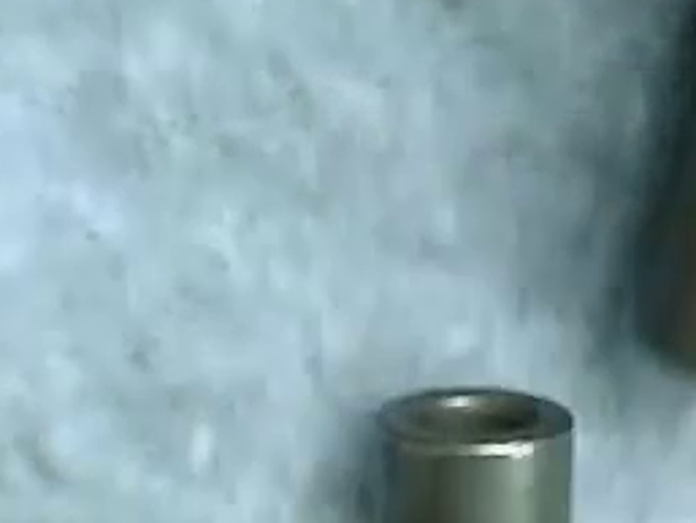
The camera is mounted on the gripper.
How far away from the viewer does the point at (x=245, y=291) sit (cm)? A rough figure will do. Answer: 11 centimetres.
Camera-to-point at (x=624, y=516) range (cm)? A rough figure will do. Answer: 11 centimetres.
Could you estimate how far the point at (x=375, y=207) is from the camera (cm)? A rough figure will do. Answer: 11 centimetres.
What distance separates the point at (x=245, y=291) from the point at (x=456, y=234) (cm)? A rough figure will do. Answer: 2 centimetres.
Estimate the distance that separates the point at (x=486, y=193) and the point at (x=334, y=437). [cm] A rough figure will do. Answer: 3 centimetres.
From the viewpoint of this shot, is the point at (x=486, y=193) under 20 centimetres away? (yes/no) Answer: Yes.
i need the depth for the point at (x=334, y=437)
[cm] A rough figure will do. Answer: 12 centimetres.
What depth would a depth sensor at the camera report for the point at (x=377, y=283) (cm)? A rough figure will do. Answer: 11 centimetres.
